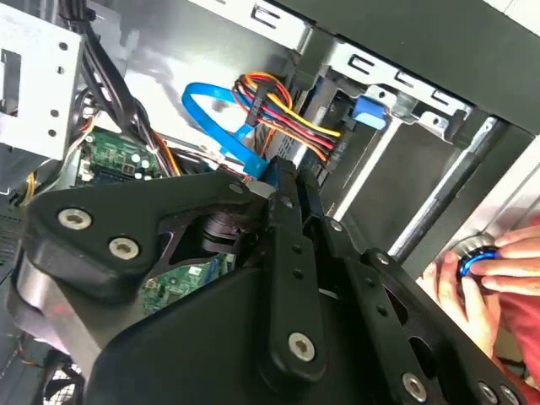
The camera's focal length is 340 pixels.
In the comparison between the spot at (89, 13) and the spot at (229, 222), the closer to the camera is the spot at (229, 222).
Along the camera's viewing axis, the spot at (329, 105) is 7.1 in out.
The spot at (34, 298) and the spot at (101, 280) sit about 0.7 in from each other.
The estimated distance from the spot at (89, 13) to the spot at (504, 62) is 7.8 in.
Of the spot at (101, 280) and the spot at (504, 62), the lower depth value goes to the spot at (101, 280).
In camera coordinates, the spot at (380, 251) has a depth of 4.9 in.
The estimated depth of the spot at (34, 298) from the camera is 2.7 in.
